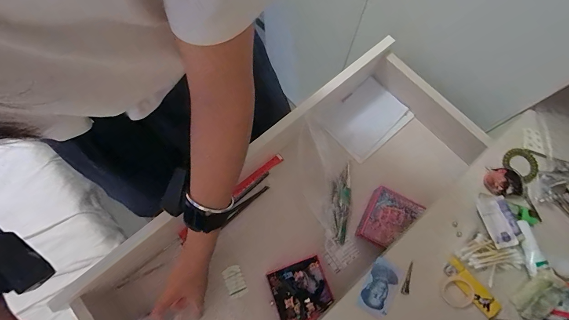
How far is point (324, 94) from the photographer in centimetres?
52.7

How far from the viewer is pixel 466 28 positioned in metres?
0.412

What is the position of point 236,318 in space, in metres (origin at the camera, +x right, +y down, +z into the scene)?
(-0.078, 0.257, 0.472)

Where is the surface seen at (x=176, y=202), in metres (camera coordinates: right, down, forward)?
(-0.140, 0.056, 0.379)

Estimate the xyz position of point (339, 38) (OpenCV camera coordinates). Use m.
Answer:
(0.118, -0.262, 0.628)

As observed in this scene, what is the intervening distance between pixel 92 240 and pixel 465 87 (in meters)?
0.846

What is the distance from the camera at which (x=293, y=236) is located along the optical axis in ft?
1.693

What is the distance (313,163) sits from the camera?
0.539 metres

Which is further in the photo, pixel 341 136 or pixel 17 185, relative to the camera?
pixel 17 185

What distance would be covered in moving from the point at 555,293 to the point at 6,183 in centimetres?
99.0

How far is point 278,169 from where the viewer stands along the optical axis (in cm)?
54.8

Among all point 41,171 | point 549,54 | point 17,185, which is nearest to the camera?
point 549,54

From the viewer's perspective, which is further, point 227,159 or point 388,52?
point 388,52

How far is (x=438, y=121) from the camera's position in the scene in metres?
0.551

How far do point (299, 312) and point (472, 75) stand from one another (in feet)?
1.539

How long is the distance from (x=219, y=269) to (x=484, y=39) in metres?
0.530

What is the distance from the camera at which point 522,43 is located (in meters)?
0.354

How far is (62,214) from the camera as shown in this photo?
2.231 feet

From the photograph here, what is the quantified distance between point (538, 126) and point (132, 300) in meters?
0.710

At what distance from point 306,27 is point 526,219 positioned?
0.535m

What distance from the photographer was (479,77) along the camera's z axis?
45.7 cm

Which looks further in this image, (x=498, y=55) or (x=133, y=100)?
(x=498, y=55)

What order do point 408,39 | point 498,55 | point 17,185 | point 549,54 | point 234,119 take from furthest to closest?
point 17,185 → point 408,39 → point 498,55 → point 549,54 → point 234,119
